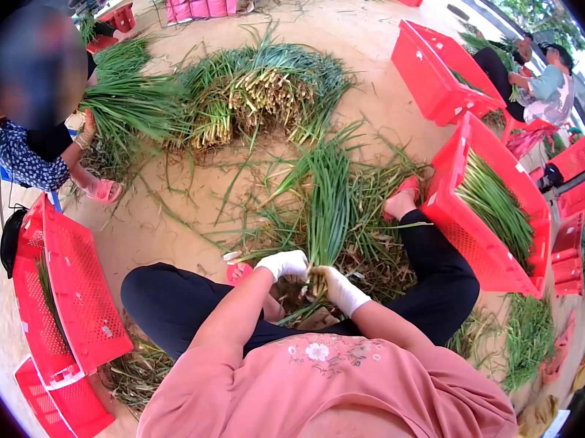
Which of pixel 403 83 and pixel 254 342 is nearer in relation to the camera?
pixel 254 342

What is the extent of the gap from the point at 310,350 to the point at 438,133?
1.133 metres

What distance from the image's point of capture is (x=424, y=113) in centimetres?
89.8

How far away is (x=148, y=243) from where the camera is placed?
698mm

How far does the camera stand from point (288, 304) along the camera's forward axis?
65.8cm

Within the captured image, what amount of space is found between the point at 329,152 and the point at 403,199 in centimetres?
31.2

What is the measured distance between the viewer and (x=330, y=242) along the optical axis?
0.604 m

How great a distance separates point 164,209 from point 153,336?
48.5 centimetres

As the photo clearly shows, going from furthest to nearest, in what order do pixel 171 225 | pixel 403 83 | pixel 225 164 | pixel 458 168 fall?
pixel 403 83, pixel 225 164, pixel 171 225, pixel 458 168

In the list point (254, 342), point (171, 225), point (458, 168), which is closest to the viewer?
point (254, 342)

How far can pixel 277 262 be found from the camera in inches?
18.15

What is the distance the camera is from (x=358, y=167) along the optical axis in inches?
31.15

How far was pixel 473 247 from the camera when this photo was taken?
0.538 metres

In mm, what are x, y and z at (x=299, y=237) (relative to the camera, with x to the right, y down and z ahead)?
(23, 59, 700)

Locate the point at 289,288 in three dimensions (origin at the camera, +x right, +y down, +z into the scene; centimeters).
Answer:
(-0.8, 20.7, 65.0)

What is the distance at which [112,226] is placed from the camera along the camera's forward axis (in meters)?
0.691

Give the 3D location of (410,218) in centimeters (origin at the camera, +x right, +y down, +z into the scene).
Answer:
(35.0, 0.0, 60.2)

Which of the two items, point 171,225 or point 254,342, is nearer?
point 254,342

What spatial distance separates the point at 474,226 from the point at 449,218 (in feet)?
0.271

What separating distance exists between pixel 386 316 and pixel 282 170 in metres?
0.582

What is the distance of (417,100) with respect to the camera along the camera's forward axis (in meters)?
0.912

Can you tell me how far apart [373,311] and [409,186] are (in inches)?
19.77
